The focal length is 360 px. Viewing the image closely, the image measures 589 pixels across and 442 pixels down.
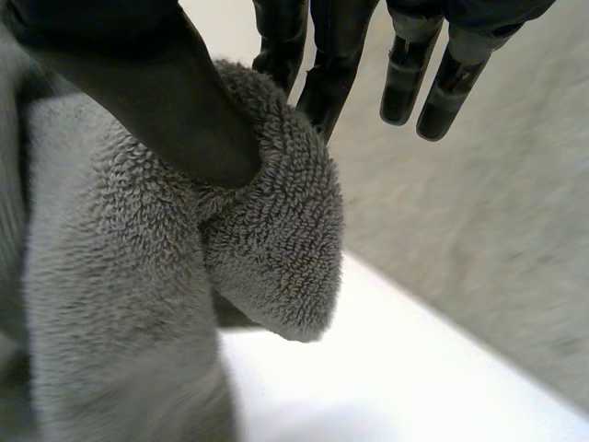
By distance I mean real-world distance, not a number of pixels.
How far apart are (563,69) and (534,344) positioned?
404 millimetres

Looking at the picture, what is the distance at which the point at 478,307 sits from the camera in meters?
0.589

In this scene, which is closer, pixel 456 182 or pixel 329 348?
pixel 329 348

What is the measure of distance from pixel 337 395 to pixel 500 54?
22.16 inches

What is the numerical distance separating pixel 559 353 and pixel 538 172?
10.32 inches

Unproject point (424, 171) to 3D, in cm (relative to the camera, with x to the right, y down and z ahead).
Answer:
(24.1, -8.4, 65.5)

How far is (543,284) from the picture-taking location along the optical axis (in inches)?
20.80

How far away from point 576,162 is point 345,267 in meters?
0.383

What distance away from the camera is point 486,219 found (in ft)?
1.915

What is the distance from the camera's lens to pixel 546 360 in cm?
52.3

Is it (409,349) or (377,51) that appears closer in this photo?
(409,349)

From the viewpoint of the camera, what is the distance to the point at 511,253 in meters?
0.558

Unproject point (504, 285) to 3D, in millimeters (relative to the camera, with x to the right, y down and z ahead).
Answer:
(334, 106, 563)

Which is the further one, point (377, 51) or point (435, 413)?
point (377, 51)

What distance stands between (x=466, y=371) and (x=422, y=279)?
18.7cm

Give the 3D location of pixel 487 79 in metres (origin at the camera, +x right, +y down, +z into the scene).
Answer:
(0.319, -0.225, 0.585)

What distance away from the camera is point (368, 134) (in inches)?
28.97

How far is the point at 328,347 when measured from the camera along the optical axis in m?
0.452

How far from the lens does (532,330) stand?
0.536 meters

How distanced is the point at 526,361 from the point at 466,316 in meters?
0.102

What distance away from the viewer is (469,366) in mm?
510
